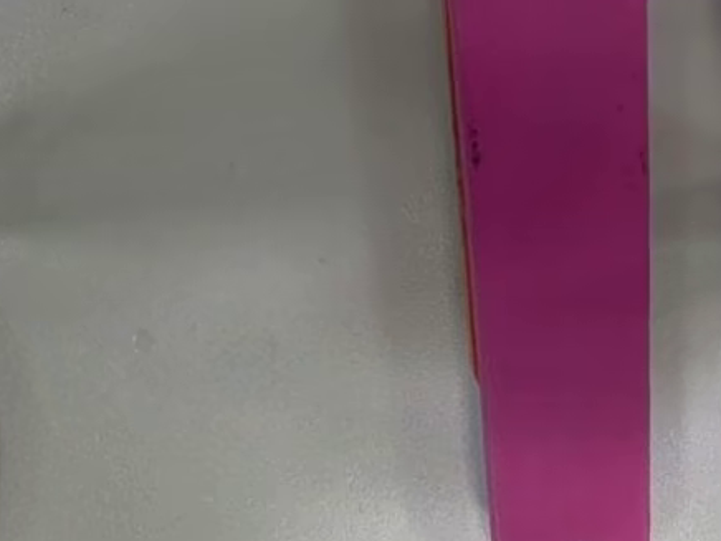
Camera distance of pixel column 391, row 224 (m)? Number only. 0.13
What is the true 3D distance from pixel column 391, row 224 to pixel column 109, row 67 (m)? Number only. 0.04
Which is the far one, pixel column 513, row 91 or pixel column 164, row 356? pixel column 164, row 356
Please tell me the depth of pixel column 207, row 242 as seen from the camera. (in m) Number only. 0.13
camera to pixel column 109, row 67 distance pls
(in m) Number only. 0.12
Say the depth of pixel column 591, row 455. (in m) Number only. 0.13
